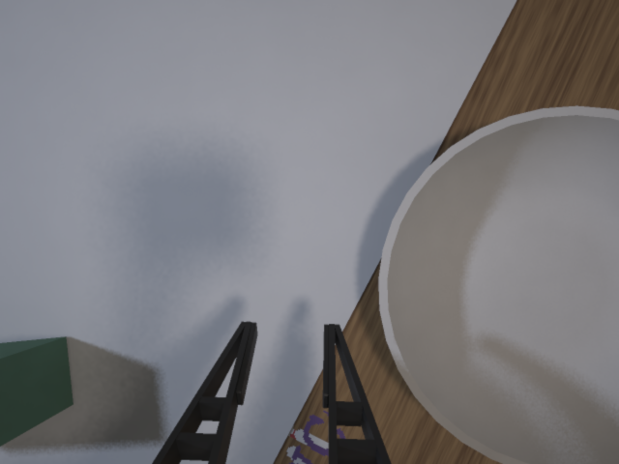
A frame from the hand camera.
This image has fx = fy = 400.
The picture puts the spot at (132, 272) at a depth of 18.4 centimetres.
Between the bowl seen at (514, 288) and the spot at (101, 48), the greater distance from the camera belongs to the spot at (101, 48).
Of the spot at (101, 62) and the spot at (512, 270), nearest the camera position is the spot at (512, 270).
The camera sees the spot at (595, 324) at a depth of 15.3 centimetres.
